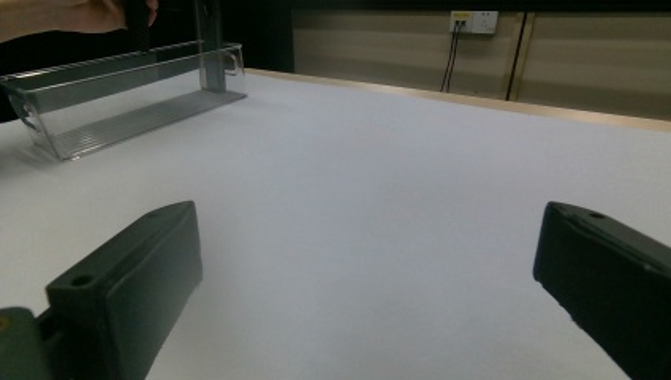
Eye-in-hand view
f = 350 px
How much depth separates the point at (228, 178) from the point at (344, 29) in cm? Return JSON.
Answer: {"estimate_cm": 128.9}
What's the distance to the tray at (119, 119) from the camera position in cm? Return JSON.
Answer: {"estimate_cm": 37.7}
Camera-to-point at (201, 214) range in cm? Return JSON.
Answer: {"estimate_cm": 26.3}
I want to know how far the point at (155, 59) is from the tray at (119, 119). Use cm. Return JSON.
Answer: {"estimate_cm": 14.1}
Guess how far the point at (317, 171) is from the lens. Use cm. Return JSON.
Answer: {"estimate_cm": 31.0}
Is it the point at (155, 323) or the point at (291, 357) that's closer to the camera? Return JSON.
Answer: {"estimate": "point at (155, 323)"}
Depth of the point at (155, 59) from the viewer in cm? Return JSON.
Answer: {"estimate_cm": 47.3}
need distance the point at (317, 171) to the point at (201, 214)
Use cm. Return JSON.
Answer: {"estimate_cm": 10.4}
